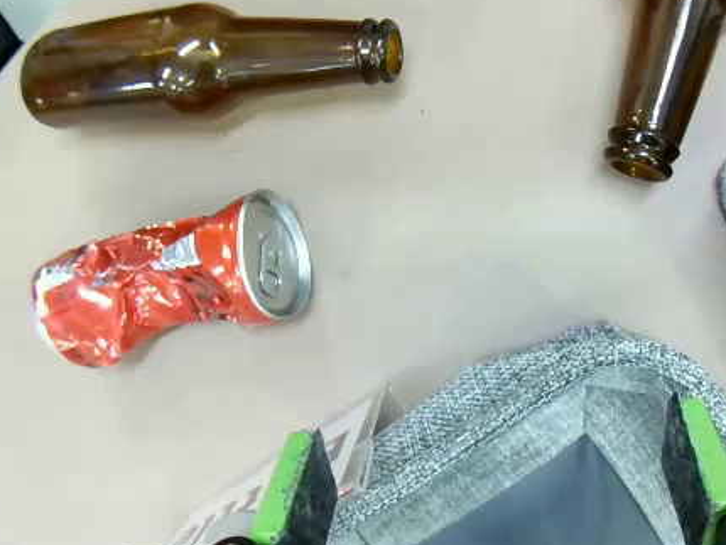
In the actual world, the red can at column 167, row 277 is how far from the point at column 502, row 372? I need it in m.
Looks like 0.137 m.
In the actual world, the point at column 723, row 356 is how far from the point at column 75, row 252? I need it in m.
Looks like 0.277 m.
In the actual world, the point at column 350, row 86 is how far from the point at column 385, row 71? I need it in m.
Looks like 0.033 m.
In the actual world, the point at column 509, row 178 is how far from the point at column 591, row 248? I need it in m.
Looks like 0.044 m.
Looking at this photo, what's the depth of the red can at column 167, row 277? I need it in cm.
24.0 cm.
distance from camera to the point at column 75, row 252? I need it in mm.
256 mm.
